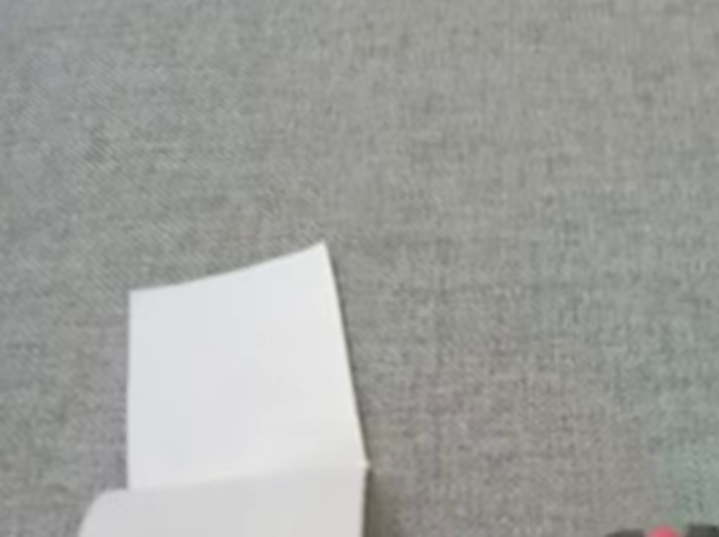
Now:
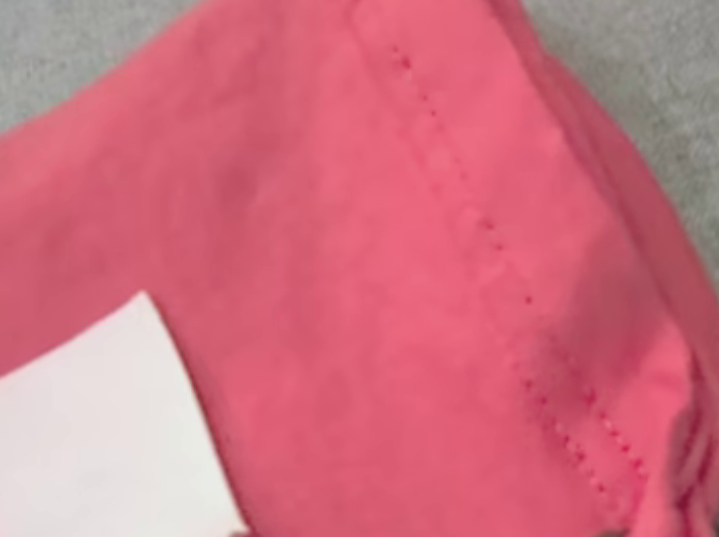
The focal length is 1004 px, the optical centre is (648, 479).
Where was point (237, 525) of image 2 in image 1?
moved
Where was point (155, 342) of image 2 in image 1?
moved
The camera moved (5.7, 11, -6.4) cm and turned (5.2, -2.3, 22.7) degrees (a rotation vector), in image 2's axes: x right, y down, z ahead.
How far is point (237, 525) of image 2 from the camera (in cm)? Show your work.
In image 1: it moved, so can't triangulate
Depth by eye ≈ 10.2 cm
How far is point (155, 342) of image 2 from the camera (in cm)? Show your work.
In image 1: it moved, so can't triangulate
Depth by eye ≈ 11.3 cm
